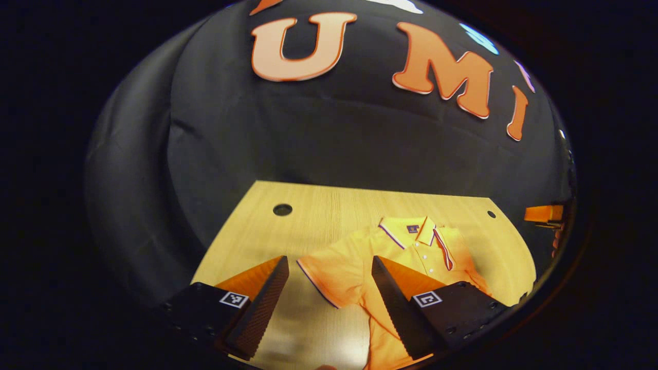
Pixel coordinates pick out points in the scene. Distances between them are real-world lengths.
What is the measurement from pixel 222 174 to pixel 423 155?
2.230ft

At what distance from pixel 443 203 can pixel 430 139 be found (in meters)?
0.28

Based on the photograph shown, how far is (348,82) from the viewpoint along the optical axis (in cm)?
34.2

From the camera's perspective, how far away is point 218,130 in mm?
394

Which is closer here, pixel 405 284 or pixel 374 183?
pixel 405 284

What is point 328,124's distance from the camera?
0.43 meters

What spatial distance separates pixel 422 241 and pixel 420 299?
35.3 centimetres

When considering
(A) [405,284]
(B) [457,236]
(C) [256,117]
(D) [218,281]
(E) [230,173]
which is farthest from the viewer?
(E) [230,173]

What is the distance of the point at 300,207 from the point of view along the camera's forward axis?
0.46m

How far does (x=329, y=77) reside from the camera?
0.34 metres

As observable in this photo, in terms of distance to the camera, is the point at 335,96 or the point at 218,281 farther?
the point at 335,96

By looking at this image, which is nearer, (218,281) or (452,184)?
(218,281)

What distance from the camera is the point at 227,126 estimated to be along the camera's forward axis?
406 millimetres

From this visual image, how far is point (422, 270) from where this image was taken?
0.910ft

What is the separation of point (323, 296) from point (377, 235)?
0.677 ft

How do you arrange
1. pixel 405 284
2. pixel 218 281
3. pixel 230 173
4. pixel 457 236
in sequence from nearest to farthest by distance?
1. pixel 405 284
2. pixel 218 281
3. pixel 457 236
4. pixel 230 173

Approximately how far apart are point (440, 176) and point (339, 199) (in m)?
0.40

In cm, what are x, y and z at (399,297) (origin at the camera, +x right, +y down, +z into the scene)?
(4.4, 7.7, 7.4)

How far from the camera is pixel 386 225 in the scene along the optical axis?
0.40m

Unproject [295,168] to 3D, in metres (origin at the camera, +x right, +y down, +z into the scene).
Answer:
(-0.114, -0.080, 0.544)

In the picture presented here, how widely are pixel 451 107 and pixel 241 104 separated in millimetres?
640

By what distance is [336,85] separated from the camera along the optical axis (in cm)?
34.9

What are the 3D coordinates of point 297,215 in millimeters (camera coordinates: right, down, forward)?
(-84, 79, 431)
